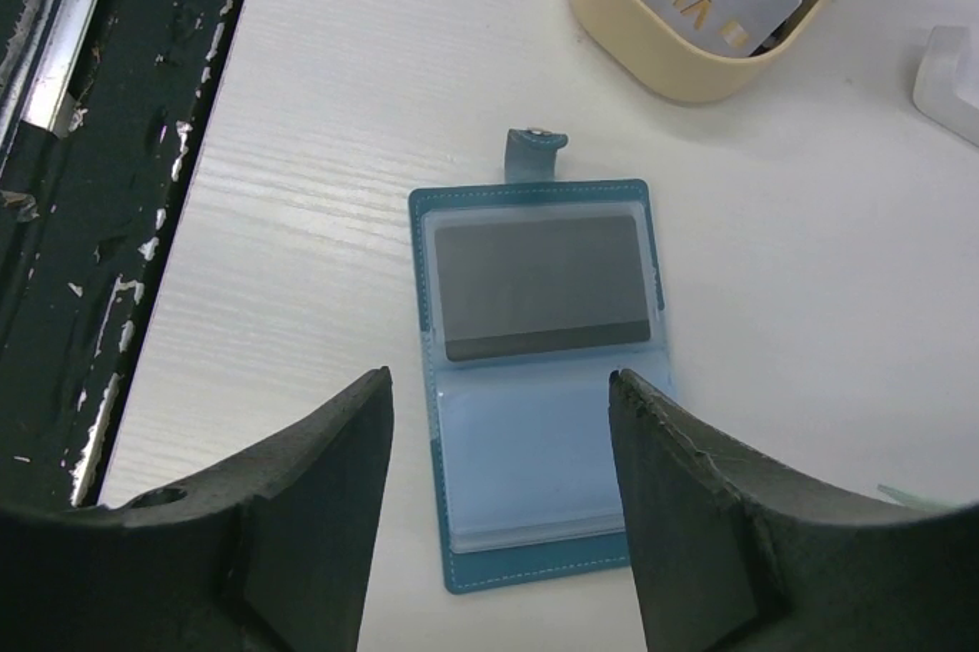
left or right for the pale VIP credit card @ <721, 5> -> Right
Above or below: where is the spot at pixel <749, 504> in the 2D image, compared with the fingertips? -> Below
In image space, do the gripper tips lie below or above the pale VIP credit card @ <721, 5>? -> Below
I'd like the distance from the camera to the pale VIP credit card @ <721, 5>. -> 27.7 cm
